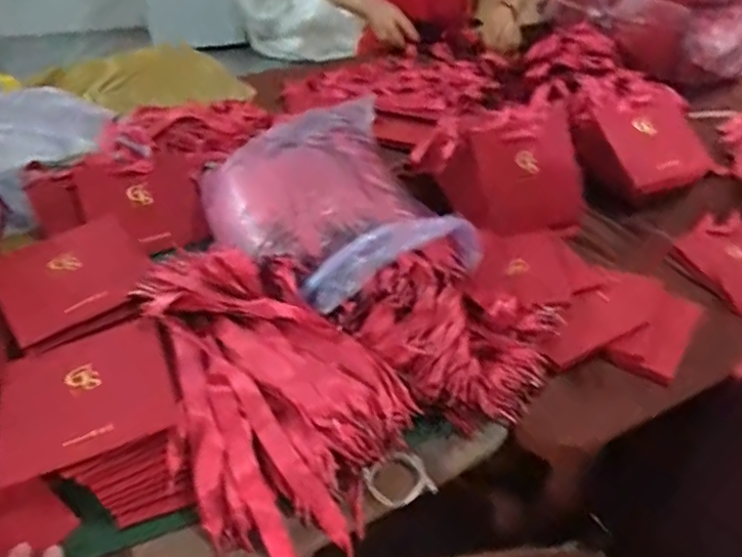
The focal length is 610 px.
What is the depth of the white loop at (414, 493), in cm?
53.2
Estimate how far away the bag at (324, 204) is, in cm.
69.4
